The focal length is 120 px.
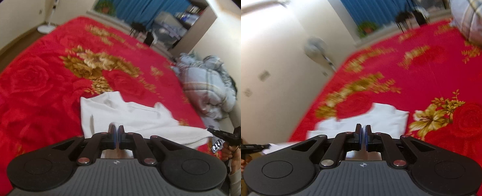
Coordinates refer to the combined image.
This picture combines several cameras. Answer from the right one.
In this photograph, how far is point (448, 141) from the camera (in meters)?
0.26

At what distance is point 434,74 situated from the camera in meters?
0.51

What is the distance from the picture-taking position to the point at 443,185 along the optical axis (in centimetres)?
3.4

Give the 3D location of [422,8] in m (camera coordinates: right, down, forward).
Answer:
(0.993, -1.475, 1.422)

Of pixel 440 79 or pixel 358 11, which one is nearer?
pixel 440 79

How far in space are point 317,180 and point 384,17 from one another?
2754mm

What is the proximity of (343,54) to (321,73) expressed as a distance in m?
0.56

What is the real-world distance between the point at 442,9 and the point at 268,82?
290.2 cm

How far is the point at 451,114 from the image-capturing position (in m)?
0.32

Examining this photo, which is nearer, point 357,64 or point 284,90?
point 357,64

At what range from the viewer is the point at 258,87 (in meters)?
1.19

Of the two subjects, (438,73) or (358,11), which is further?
(358,11)

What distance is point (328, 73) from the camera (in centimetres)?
241.8

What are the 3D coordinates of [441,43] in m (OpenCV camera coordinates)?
(0.587, -0.407, 0.700)

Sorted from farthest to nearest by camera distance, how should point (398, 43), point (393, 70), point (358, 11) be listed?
point (358, 11), point (398, 43), point (393, 70)

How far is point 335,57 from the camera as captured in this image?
7.610 ft

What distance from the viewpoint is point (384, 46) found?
1260 millimetres

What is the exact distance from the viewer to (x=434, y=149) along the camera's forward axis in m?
0.07

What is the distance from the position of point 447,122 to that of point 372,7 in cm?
261.9

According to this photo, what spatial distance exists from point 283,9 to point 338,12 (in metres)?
1.19

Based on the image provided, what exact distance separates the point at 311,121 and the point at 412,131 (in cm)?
65.7

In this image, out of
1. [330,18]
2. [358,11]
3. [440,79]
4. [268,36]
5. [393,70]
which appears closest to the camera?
[440,79]

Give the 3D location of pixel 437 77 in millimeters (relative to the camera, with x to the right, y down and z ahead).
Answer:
(345, -92, 480)
